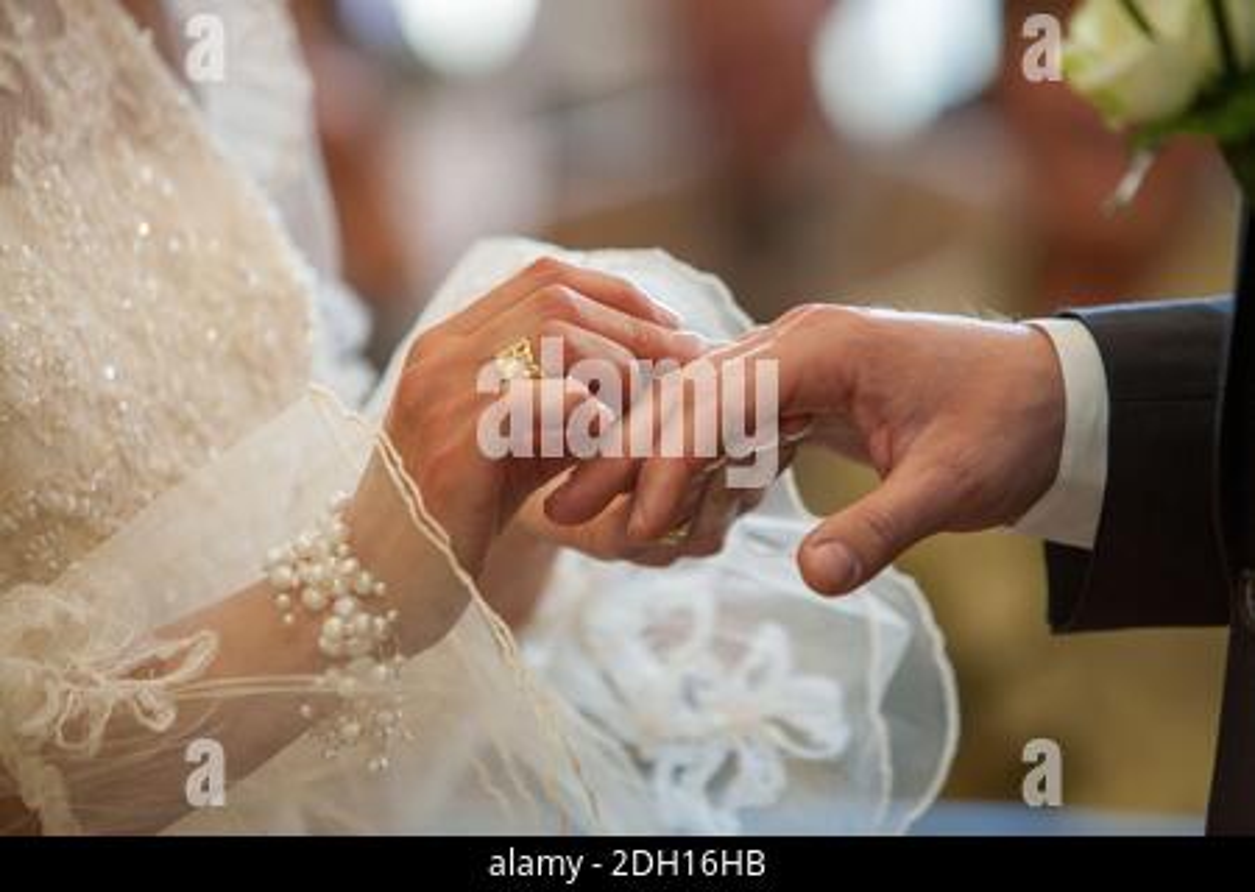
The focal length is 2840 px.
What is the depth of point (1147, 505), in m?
0.998
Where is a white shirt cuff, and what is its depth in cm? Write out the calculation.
Pixel: (1077, 444)
Edges: (1069, 544), (1080, 324)
Apparent span = sqrt((1080 - 1069)^2 + (544 - 324)^2) = 220 px
Physical span: about 7.6 cm
Depth = focal length * physical span / apparent span = 2840 * 7.6 / 220 = 98.1 cm
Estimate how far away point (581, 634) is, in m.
1.217
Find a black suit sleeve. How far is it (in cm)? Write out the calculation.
Pixel: (1153, 475)
Edges: (1133, 625), (1172, 302)
Apparent span = sqrt((1172 - 1133)^2 + (625 - 302)^2) = 325 px
Physical span: about 11.4 cm
Depth = focal length * physical span / apparent span = 2840 * 11.4 / 325 = 99.6 cm
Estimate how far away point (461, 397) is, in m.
0.961
